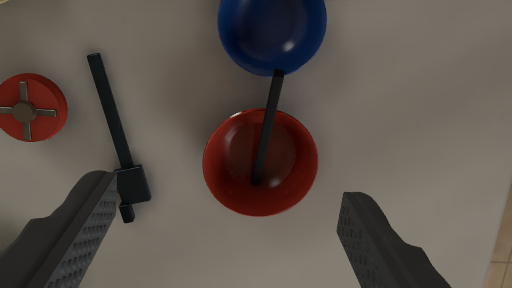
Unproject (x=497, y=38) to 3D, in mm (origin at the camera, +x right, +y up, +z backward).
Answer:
(272, 119, -514)

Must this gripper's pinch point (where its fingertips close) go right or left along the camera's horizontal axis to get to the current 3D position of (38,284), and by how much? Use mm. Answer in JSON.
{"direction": "left", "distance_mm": 37}

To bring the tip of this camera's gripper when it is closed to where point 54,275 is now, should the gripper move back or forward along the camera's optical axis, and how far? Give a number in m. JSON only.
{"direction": "back", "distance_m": 0.063}

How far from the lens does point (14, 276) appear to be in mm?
98

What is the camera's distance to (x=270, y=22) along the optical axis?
0.488 meters

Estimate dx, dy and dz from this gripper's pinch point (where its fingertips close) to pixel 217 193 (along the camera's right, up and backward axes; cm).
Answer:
(-3.3, -3.3, -33.3)

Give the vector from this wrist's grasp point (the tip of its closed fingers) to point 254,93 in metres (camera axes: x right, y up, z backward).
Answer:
(0.008, 0.079, -0.352)

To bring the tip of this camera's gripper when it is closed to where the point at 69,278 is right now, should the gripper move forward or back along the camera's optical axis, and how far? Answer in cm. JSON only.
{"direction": "back", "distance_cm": 5.3}

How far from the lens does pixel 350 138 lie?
0.542m

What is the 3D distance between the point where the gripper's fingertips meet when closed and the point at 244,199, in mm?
359

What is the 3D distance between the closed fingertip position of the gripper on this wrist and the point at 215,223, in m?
0.410

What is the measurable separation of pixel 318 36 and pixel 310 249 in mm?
274

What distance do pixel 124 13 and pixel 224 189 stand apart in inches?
8.60

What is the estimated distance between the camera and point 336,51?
1.669 feet

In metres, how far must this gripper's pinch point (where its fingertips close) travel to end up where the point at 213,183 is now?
0.337

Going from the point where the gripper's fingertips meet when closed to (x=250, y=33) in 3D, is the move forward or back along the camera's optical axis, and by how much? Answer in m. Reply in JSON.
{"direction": "forward", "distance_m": 0.324}

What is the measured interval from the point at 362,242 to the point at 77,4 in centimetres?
44.0

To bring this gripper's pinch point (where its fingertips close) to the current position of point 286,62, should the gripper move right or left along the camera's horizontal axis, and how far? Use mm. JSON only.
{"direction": "right", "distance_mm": 42}

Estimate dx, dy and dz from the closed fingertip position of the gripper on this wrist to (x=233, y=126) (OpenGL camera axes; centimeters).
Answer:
(-1.6, 4.1, -34.9)

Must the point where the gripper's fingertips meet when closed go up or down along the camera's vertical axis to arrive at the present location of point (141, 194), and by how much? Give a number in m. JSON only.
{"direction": "down", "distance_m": 0.038}
